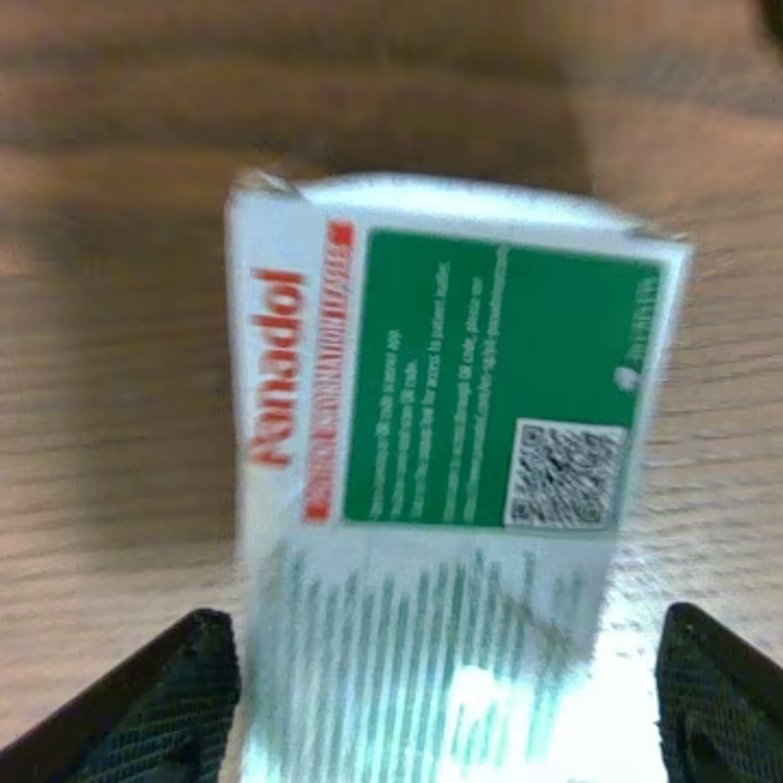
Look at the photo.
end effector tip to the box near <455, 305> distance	1.8 in
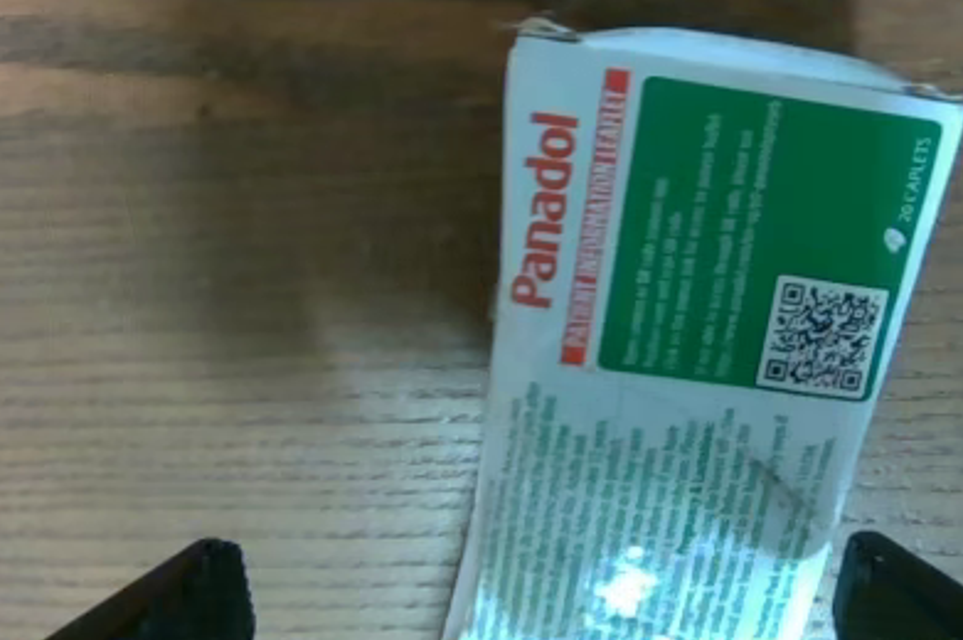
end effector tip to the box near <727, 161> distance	2.1 in
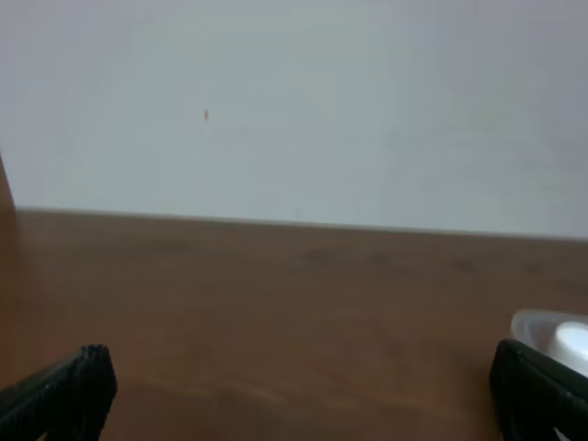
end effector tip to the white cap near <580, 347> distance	8.6 in
